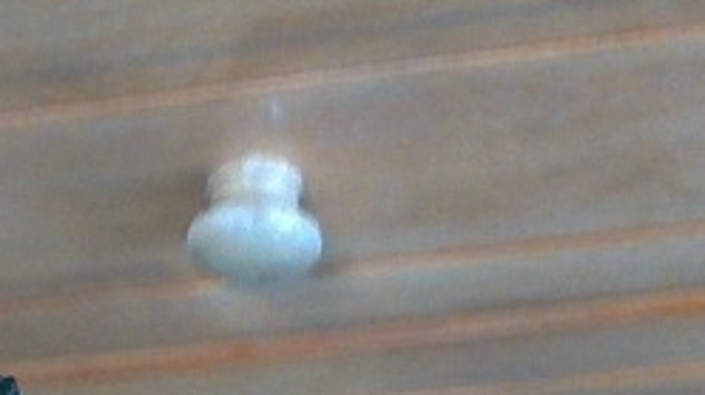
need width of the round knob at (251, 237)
0.9 in
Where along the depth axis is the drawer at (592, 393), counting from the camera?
12.6 in
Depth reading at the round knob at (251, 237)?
8.1 in
